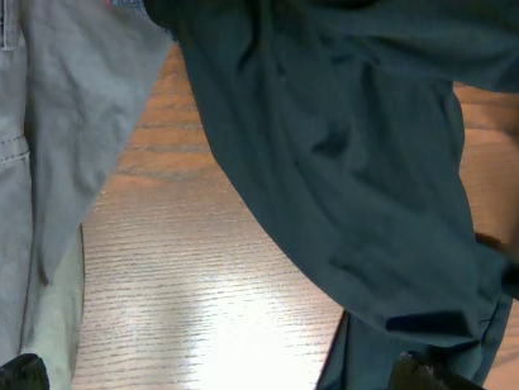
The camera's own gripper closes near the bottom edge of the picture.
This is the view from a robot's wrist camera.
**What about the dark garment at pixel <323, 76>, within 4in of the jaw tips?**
No

